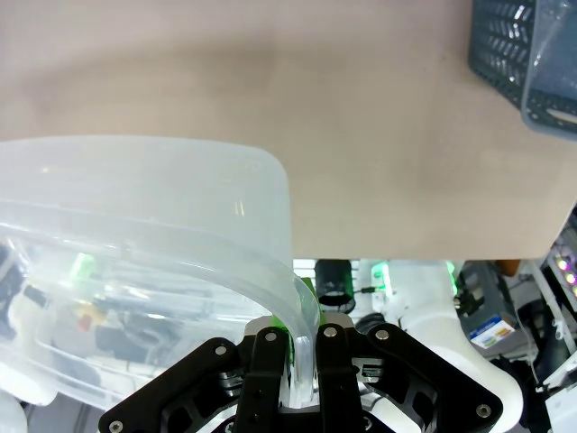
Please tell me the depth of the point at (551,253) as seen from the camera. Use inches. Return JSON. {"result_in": 62.9}
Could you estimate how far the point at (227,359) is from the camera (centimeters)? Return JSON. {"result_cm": 10.3}
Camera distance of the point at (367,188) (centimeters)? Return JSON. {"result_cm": 39.3}
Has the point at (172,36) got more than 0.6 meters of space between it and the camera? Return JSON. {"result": false}
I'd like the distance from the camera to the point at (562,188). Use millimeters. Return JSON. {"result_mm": 367}
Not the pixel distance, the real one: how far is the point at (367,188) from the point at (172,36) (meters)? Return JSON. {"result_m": 0.282}
